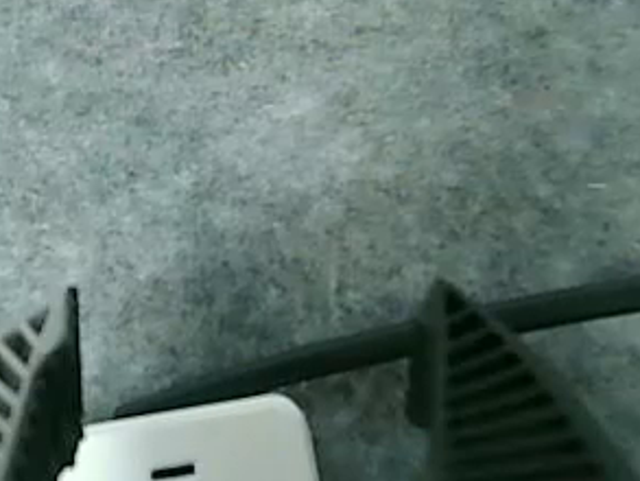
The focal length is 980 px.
- the spot at (636, 114) camera depth: 181 mm
- viewer distance to the spot at (475, 55): 188 mm
- camera range to the spot at (407, 206): 180 mm
- the spot at (5, 357) distance from lens: 107 mm
